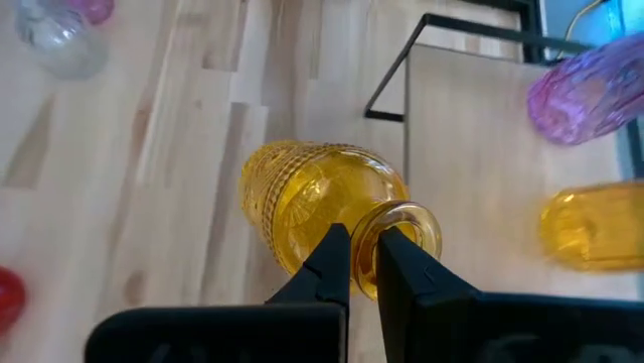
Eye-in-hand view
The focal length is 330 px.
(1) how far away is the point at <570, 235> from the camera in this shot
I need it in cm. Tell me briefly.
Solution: I'd say 23.8 centimetres.
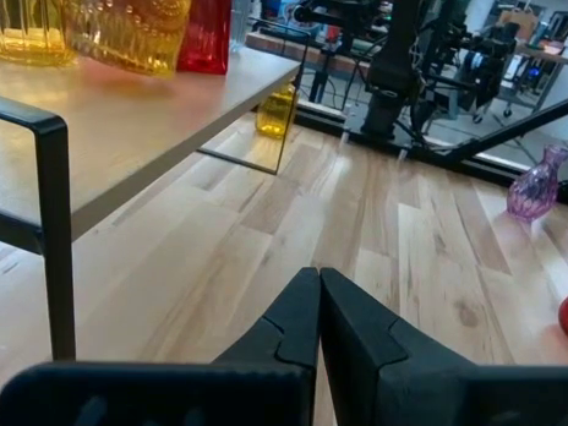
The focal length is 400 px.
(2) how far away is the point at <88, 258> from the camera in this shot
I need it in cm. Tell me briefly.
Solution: I'd say 32.1 centimetres.
